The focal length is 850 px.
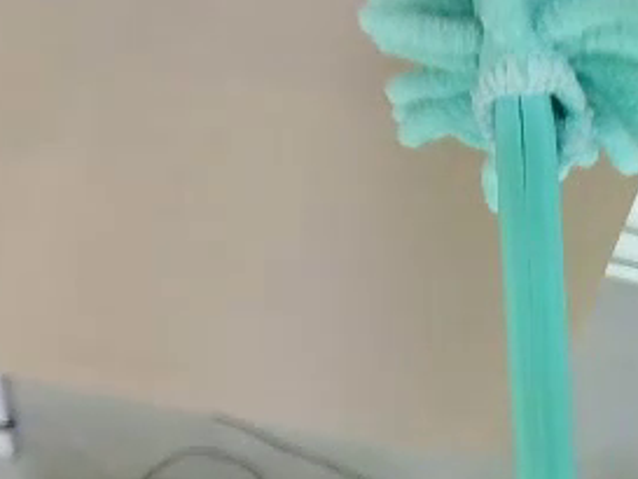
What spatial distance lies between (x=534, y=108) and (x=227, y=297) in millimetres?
411

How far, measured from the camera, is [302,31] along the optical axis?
0.431 metres

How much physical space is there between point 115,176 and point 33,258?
8.5cm

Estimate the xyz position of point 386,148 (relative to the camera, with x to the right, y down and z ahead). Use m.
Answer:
(0.036, -0.050, 0.461)

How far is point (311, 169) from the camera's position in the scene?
1.553ft

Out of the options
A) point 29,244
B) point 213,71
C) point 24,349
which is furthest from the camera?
point 24,349

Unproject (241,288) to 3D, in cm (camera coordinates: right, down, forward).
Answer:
(-4.8, 2.9, 52.1)

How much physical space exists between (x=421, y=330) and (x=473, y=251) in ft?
0.216

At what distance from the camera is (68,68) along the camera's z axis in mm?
455

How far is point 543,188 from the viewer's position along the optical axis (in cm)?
12.9

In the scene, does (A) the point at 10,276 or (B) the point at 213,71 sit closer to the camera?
(B) the point at 213,71

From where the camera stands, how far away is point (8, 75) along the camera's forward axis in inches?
18.13

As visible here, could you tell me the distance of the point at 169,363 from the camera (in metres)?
0.558

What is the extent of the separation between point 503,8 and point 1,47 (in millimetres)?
396

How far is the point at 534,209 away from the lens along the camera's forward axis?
0.129 m

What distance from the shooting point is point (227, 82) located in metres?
0.452

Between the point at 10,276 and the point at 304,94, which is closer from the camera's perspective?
the point at 304,94

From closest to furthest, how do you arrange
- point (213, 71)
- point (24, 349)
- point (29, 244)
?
point (213, 71) < point (29, 244) < point (24, 349)

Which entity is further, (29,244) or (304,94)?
(29,244)

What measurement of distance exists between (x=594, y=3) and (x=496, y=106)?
2.3cm

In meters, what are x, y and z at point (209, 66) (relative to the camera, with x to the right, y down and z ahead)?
(-0.060, -0.092, 0.447)

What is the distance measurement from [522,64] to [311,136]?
1.120ft

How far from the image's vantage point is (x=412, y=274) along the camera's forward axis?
50.1 centimetres
